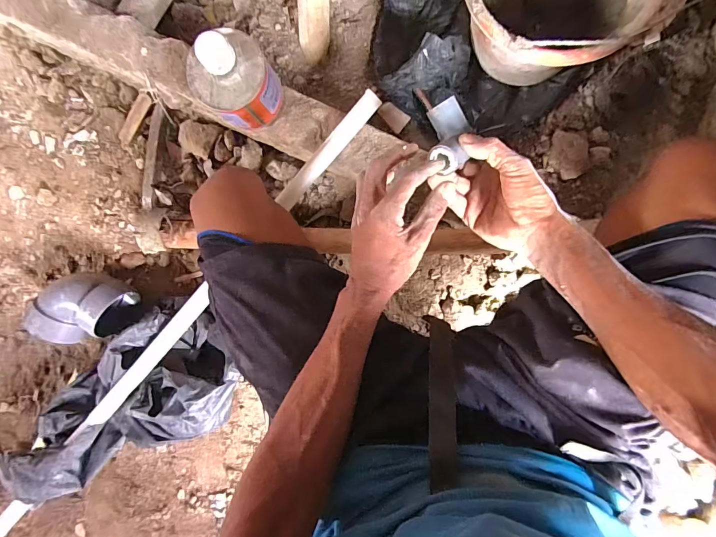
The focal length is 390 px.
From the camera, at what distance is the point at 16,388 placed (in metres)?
0.737

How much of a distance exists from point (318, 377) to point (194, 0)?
0.682 m

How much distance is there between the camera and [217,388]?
24.47 inches

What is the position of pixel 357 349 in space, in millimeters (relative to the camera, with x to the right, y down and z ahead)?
(0, 79, 376)

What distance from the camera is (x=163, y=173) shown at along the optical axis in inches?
26.21

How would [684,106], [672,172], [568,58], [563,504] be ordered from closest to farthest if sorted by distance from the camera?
[563,504], [672,172], [568,58], [684,106]

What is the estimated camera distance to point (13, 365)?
2.443 ft

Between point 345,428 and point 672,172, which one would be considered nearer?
point 345,428

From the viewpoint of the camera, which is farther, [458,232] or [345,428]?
[458,232]

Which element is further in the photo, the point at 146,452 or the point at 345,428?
the point at 146,452

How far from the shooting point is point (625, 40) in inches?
18.13

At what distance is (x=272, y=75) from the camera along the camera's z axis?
0.530 metres

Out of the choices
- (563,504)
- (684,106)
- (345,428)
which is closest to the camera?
(563,504)

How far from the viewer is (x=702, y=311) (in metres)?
0.357

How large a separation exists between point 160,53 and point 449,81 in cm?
44.8

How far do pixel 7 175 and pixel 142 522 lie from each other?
67.9cm

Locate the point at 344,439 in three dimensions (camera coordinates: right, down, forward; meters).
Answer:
(-0.013, 0.158, 0.356)

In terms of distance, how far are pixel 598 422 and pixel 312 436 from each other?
256 mm

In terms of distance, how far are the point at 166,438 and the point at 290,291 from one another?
16.52 inches

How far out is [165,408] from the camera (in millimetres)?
598

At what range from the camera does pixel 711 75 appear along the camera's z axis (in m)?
0.592

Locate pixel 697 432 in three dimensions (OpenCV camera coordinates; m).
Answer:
(0.263, 0.127, 0.298)

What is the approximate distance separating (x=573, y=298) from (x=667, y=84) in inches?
18.57
